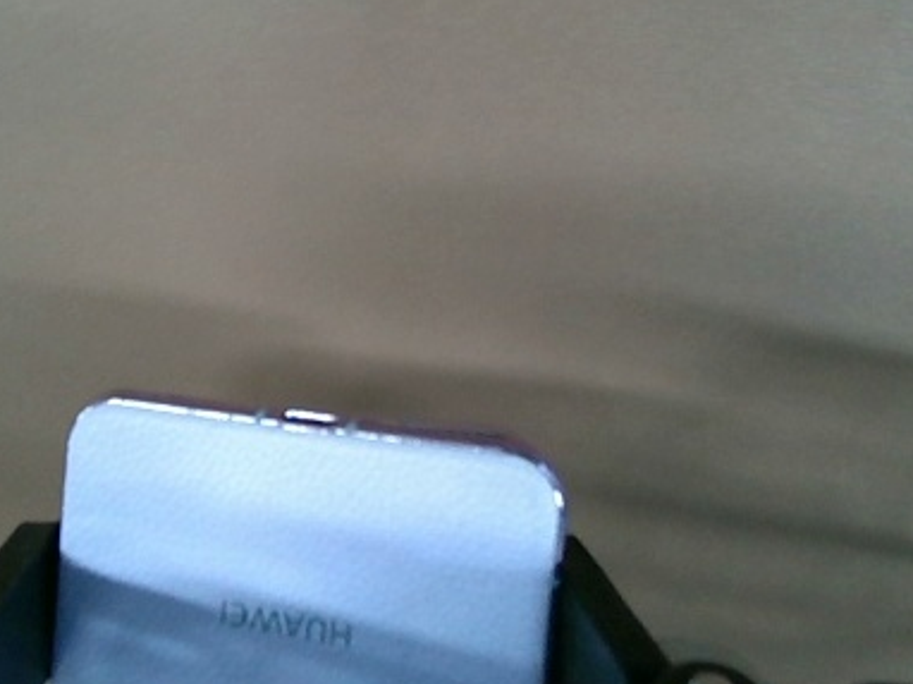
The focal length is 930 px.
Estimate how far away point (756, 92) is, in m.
0.198
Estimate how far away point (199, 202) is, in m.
0.206
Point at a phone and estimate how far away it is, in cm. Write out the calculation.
Location: (304, 596)
Edge pixels: (61, 592), (548, 628)
Size in the image = √((548 - 61)² + (628 - 592)²) = 488 px
True size ≈ 7.1 cm
Distance = focal length × true size / size in the image = 930 × 7.1 / 488 = 13.5 cm
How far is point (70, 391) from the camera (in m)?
0.214
